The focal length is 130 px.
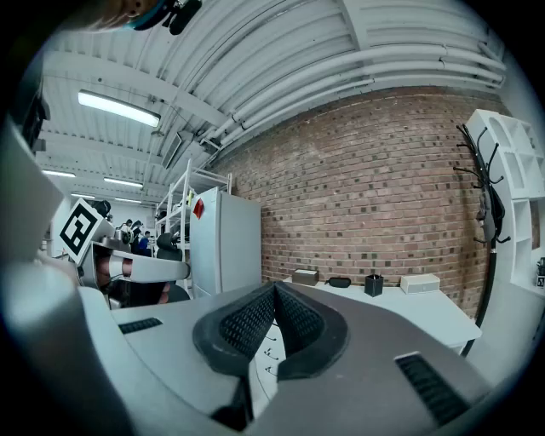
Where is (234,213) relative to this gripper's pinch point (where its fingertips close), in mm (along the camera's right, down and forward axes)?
(-331, -92, 935)

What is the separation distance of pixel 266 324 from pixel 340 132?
1414 millimetres

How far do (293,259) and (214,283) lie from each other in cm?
71.0

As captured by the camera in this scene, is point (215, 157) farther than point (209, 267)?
Yes

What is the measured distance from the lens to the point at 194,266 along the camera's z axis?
1.033 metres

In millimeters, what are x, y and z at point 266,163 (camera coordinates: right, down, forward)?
(-97, -648, 1443)

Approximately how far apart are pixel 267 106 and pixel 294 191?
112.2 cm

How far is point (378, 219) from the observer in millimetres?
807

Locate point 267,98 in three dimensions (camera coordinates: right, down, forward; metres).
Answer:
(-0.076, -1.226, 1.032)

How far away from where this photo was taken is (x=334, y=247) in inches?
38.40

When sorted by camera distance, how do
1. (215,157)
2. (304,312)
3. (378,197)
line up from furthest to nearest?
(215,157) → (378,197) → (304,312)

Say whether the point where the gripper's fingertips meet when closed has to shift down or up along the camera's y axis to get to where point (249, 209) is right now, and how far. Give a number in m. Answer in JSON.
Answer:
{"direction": "up", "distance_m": 0.130}

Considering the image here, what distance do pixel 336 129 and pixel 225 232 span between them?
1.363 meters

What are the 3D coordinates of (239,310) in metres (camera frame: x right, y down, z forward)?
(-0.022, 0.057, 0.068)

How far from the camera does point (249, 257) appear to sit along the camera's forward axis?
3.740 ft

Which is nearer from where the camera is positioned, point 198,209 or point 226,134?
point 198,209

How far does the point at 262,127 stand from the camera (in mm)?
1496

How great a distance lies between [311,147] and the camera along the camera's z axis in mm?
1153

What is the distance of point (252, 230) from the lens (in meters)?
1.207

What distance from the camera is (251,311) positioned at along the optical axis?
0.078 m

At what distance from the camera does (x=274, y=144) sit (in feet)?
4.628

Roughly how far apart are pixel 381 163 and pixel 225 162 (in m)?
2.091

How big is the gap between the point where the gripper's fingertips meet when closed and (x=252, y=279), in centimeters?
118.9

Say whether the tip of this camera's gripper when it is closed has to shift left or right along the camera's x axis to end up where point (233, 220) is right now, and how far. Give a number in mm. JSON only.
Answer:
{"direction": "left", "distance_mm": 335}

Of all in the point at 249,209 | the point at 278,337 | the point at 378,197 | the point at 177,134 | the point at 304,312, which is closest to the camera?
the point at 304,312

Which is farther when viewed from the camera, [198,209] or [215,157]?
[215,157]

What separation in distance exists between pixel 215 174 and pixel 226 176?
0.336m
